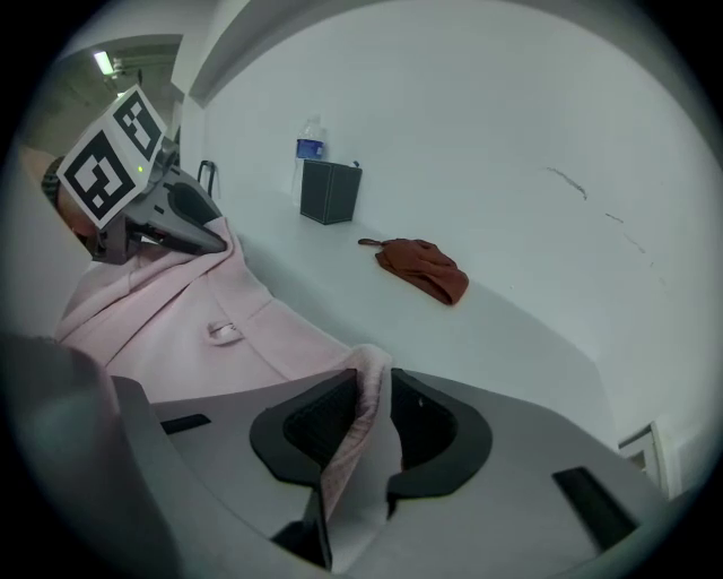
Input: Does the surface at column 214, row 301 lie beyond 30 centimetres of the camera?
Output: No.
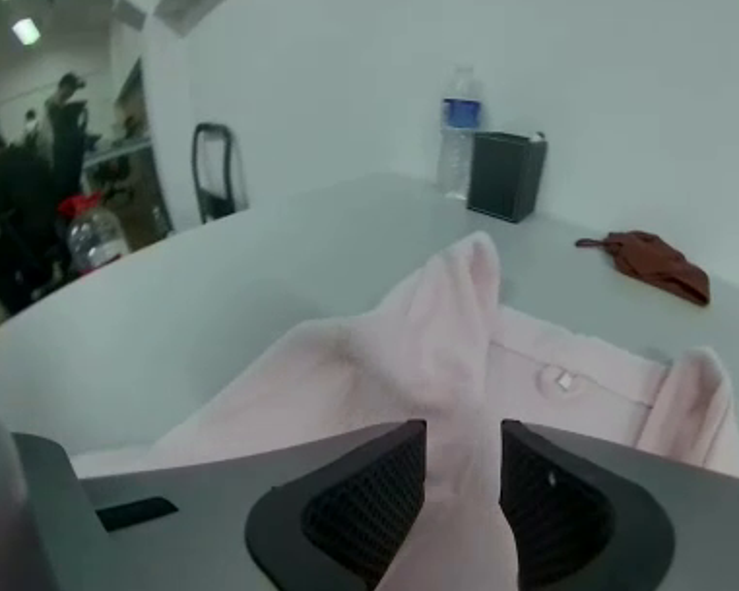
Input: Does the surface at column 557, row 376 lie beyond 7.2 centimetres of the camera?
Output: Yes.
